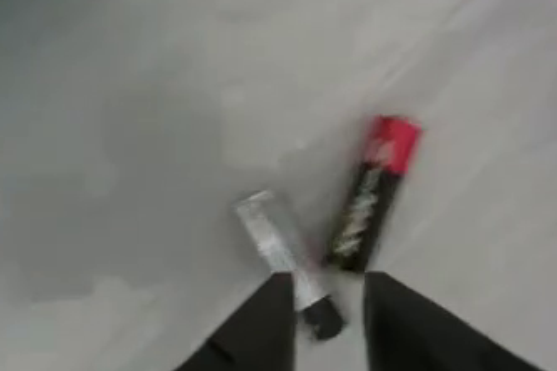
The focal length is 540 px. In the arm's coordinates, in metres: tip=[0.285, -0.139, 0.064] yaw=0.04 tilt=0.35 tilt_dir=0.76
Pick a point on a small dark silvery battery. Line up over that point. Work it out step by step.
Small dark silvery battery: at (265, 214)
Where the gripper would land: (252, 238)
Error right in the image ≈ 0.004 m
Error up in the image ≈ 0.008 m
Image right, in the arm's axes = (cos(yaw), sin(yaw)) = (cos(0.04), sin(0.04)) = (0.999, 0.040)
Image up, in the arm's axes = (-sin(yaw), cos(yaw)) = (-0.040, 0.999)
Move = error right · image right + error up · image up = 0.004 · (0.999, 0.040) + 0.008 · (-0.040, 0.999) = (0.004, 0.008) m
Goal = tip + move = (0.285, -0.139) + (0.004, 0.008) = (0.289, -0.131) m
Length of the move = √(0.004² + 0.008²) = 0.009 m
Lined up to begin with (within 0.02 m)? 0.009 < 0.02, so yes
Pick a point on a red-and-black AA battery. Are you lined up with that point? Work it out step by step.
Red-and-black AA battery: at (395, 131)
Where the gripper would land: (252, 238)
Error right in the image ≈ 0.041 m
Error up in the image ≈ 0.033 m
Image right, in the arm's axes = (cos(yaw), sin(yaw)) = (cos(0.04), sin(0.04)) = (0.999, 0.040)
Image up, in the arm's axes = (-sin(yaw), cos(yaw)) = (-0.040, 0.999)
Move = error right · image right + error up · image up = 0.041 · (0.999, 0.040) + 0.033 · (-0.040, 0.999) = (0.040, 0.035) m
Goal = tip + move = (0.285, -0.139) + (0.040, 0.035) = (0.325, -0.104) m
Length of the move = √(0.040² + 0.035²) = 0.053 m
Lined up (within 0.02 m)? 0.053 ≥ 0.02, so no
